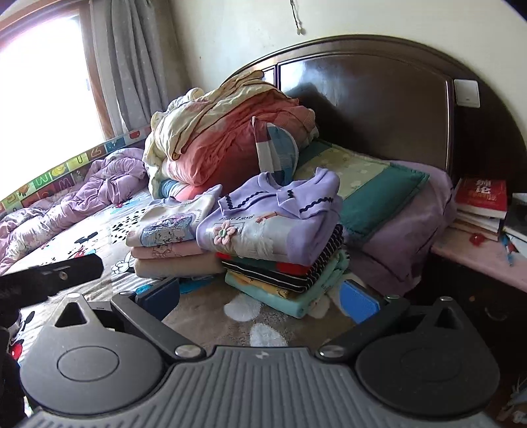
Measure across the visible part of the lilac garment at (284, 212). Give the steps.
True size ≈ 20.6 cm
Edge pixels: (218, 204), (338, 220)
Apparent size = √((338 − 218)² + (220 − 204)²) = 121 px
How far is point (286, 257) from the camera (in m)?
0.316
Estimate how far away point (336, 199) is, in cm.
37.0
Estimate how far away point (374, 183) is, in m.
0.511
